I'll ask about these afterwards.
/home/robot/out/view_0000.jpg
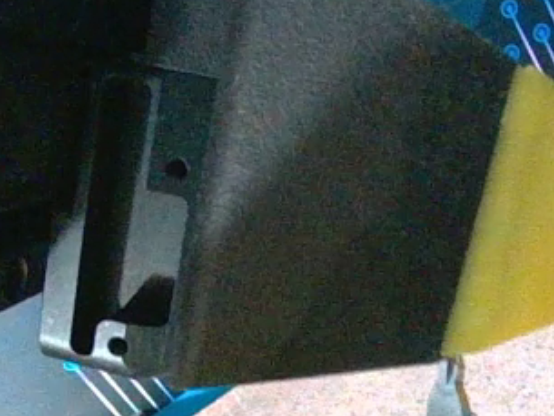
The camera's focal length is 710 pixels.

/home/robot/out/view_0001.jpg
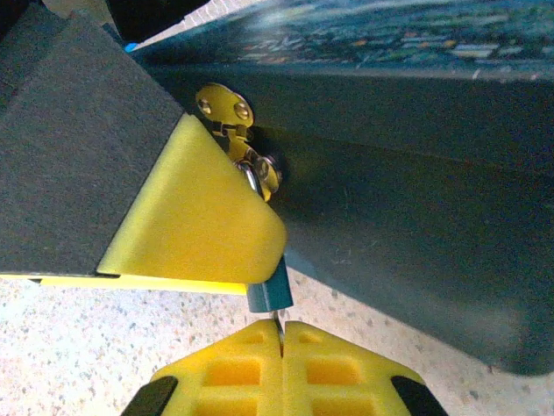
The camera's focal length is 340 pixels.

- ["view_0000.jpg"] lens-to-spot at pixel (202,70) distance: 8.9 cm.
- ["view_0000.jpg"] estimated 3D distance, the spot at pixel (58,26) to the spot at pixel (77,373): 67.9 cm.
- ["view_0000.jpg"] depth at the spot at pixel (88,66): 9.2 cm.
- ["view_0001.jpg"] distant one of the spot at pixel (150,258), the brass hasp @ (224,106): The brass hasp @ (224,106).
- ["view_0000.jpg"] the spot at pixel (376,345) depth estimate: 8.5 cm.
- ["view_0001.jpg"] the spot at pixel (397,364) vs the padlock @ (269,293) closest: The spot at pixel (397,364).
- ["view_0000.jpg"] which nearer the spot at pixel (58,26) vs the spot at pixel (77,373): The spot at pixel (58,26).
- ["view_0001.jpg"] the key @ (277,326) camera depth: 8.6 cm.
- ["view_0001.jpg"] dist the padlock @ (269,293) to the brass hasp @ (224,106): 5.0 cm.
